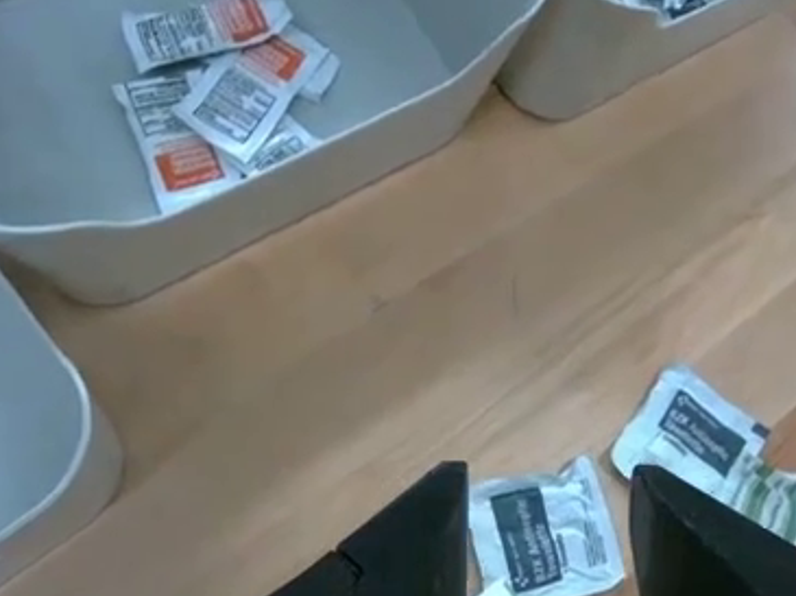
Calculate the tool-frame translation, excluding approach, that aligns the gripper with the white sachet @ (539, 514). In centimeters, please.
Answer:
right by 0.9, then down by 8.1
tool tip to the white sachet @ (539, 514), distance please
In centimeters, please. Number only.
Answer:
15.9
